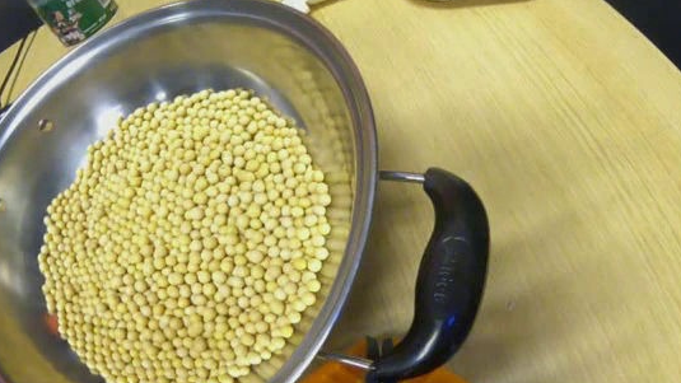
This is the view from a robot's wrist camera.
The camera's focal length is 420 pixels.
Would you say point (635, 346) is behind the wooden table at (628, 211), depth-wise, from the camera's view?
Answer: No
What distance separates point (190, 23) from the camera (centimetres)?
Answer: 21.7 cm
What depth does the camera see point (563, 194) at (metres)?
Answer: 0.185 m
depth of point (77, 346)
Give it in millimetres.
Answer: 180 mm
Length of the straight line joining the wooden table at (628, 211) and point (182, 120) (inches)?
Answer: 10.3 in
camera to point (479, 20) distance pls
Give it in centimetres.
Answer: 25.8 cm
